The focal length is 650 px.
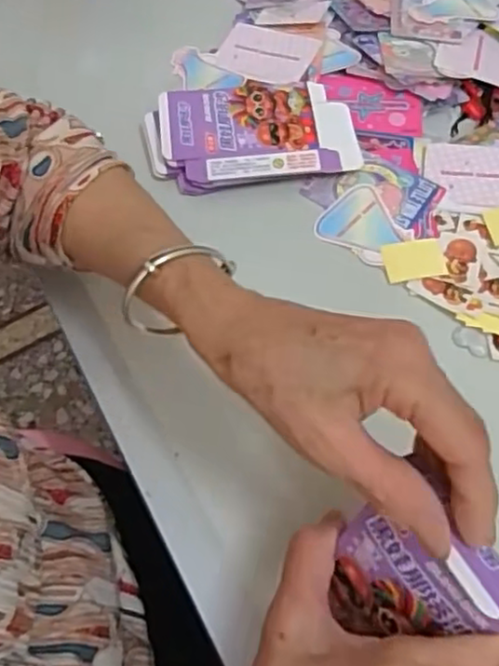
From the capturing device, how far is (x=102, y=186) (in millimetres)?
334

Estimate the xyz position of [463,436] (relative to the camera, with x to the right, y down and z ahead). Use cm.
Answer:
(8.0, 3.6, 25.7)

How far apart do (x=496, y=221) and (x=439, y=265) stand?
5.6 cm

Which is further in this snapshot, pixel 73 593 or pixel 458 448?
pixel 73 593

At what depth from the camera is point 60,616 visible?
374mm

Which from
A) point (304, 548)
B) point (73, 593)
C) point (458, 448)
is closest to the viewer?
point (458, 448)

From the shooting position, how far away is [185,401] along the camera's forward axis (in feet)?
1.34

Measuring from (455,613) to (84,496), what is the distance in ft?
0.81

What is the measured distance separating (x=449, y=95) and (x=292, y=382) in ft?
1.19

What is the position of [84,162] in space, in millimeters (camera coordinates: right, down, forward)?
(-90, -93, 337)

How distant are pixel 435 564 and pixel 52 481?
0.25 metres

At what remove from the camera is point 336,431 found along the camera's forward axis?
0.26 metres

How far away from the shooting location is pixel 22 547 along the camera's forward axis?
1.062 ft

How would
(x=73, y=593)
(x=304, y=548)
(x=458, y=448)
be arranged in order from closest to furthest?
(x=458, y=448) → (x=304, y=548) → (x=73, y=593)

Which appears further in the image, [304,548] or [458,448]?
[304,548]

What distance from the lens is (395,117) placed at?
504mm

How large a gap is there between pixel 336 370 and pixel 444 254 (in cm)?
22.6

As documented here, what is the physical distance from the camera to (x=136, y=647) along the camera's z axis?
42.8cm

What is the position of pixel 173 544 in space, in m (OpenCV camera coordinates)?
(-0.041, 0.107, 0.373)

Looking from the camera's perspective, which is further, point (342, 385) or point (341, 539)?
point (341, 539)

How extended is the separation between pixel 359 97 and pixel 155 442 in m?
0.32

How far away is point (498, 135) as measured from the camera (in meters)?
0.49

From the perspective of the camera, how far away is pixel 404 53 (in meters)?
0.52
